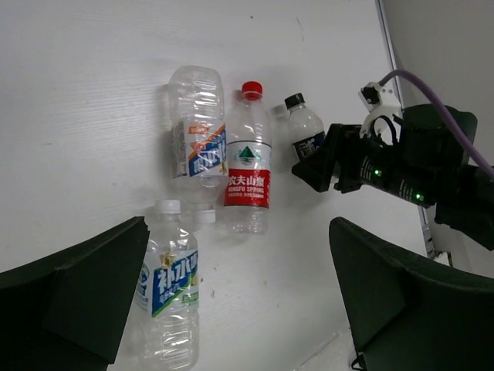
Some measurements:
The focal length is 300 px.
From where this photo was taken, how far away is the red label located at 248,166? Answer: 16.0 inches
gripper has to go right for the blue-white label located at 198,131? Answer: no
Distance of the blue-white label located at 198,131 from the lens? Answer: 14.3 inches
